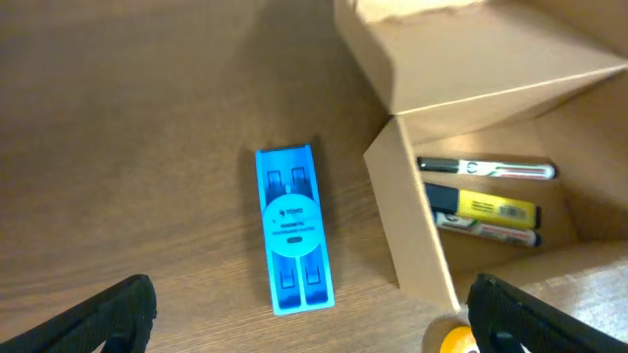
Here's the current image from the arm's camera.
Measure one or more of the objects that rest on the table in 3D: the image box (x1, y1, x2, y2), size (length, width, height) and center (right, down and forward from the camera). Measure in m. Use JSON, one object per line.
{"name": "blue whiteboard eraser", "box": [256, 145, 335, 316], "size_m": [0.144, 0.052, 0.027], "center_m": [-0.019, 0.044, 0.282]}

